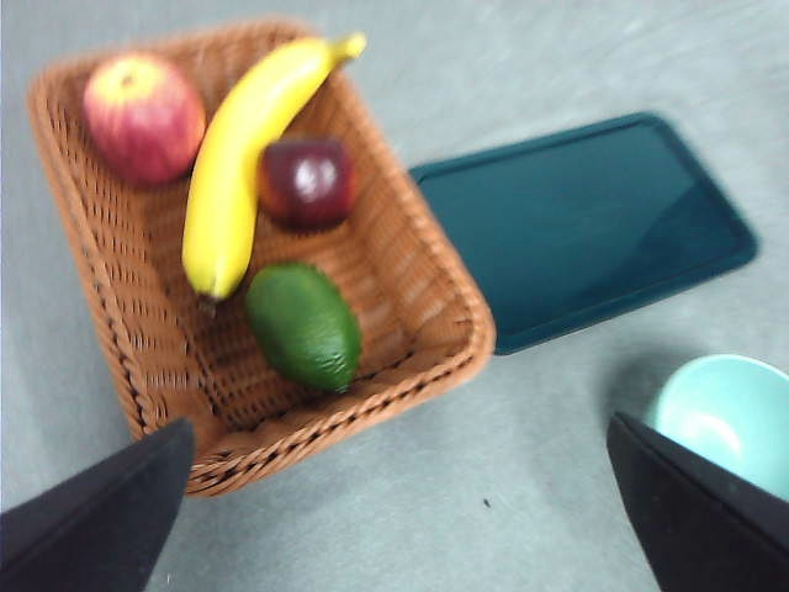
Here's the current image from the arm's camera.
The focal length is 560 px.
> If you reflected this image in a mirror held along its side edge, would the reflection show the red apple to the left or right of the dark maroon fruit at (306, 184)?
right
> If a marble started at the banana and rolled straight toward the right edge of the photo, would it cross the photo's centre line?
yes
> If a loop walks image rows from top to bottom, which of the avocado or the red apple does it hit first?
the red apple
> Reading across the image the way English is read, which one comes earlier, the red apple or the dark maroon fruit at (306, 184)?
the red apple
